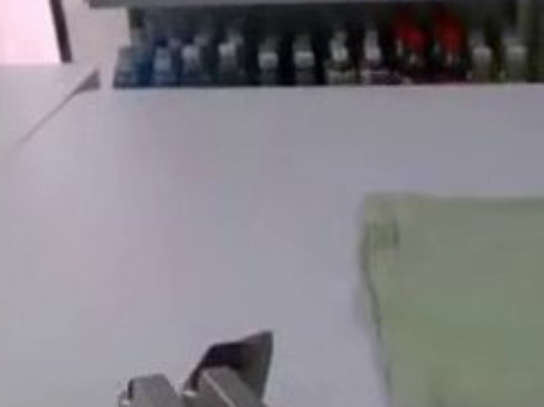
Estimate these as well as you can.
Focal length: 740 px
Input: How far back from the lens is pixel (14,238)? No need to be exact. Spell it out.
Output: Nineteen inches.
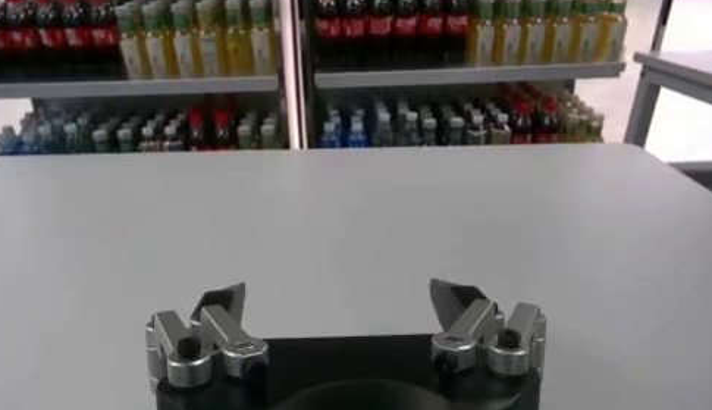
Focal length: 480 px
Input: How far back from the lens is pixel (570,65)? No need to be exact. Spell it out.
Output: Fifty-one inches.
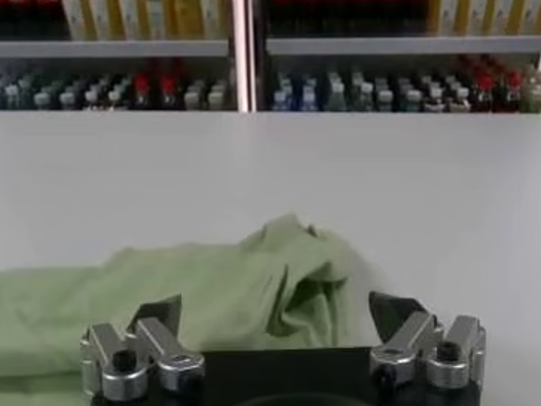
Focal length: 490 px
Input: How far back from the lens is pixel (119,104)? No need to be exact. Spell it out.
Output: Fifty-five inches.
